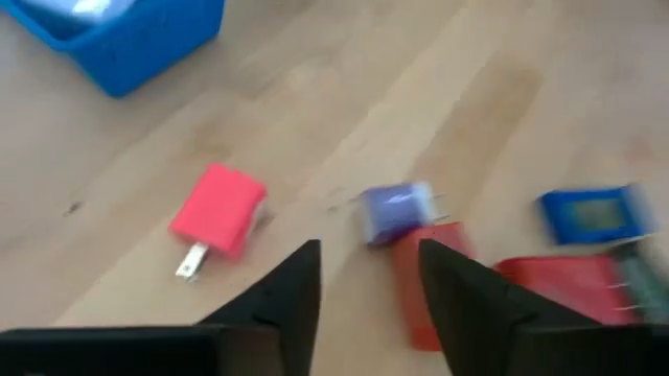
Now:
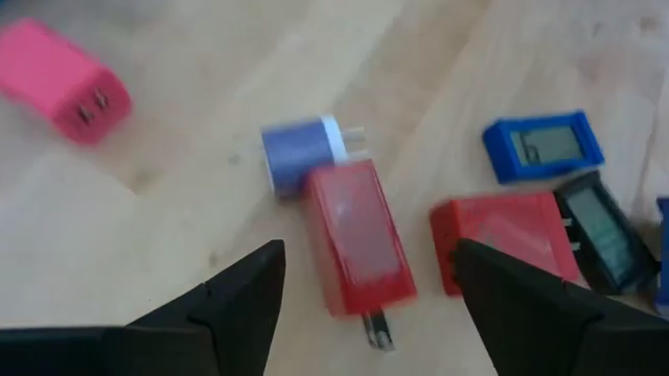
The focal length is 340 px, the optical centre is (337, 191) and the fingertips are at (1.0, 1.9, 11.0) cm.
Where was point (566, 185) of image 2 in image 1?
[612, 251]
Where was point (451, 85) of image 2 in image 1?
[509, 157]
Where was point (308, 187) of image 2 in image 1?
[406, 240]
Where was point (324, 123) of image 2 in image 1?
[416, 187]
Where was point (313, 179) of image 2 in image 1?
[412, 234]
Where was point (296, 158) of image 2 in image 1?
[395, 215]
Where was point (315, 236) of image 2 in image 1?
[404, 280]
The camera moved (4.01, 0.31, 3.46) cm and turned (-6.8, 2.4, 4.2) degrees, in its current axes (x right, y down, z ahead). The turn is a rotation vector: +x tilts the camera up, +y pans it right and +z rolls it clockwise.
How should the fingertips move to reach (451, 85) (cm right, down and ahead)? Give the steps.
Match in image 1: (509, 157)
Lens distortion: small
Corrected for the turn = (509, 157) rotated by (6.8, -2.4, -4.2) degrees = (490, 105)
Parallax in x = 490 − 451 = 39 px
Pixels from centre = 490 − 337 = 153 px
Depth = (focal length × move right − pixels from centre × move ahead) ÷ parallax = (340 × 4.01 − 153 × 3.46) ÷ 39 = (1363.4 − 529.38) ÷ 39 = 834.02 ÷ 39 = 21.4 cm
Right of the camera = (x − centre x) × depth ÷ focal length = (451 − 337) × 21.4 ÷ 340 = 7.2 cm
Down from the camera = (y − centre y) × depth ÷ focal length = (85 − 191) × 21.4 ÷ 340 = -6.7 cm
From the fingertips = (right, down, depth) − fingertips = (7.2, -6.7, 21.4) − (1.0, 1.9, 11.0) = (6.2, -8.6, 10.4) cm
Between the fingers? no
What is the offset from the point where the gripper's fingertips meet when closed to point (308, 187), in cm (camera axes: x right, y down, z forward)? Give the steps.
Match in image 1: (406, 240)
Lens distortion: small
Corrected for the turn = (406, 240) rotated by (6.8, -2.4, -4.2) degrees = (393, 195)
Parallax in x = 393 − 308 = 85 px
Pixels from centre = 393 − 337 = 56 px
Depth = (focal length × move right − pixels from centre × move ahead) ÷ parallax = (340 × 4.01 − 56 × 3.46) ÷ 85 = (1363.4 − 193.76) ÷ 85 = 1169.64 ÷ 85 = 13.8 cm
Right of the camera = (x − centre x) × depth ÷ focal length = (308 − 337) × 13.8 ÷ 340 = -1.2 cm
Down from the camera = (y − centre y) × depth ÷ focal length = (187 − 191) × 13.8 ÷ 340 = -0.2 cm
From the fingertips = (right, down, depth) − fingertips = (-1.2, -0.2, 13.8) − (1.0, 1.9, 11.0) = (-2.2, -2.1, 2.8) cm
Between the fingers? no
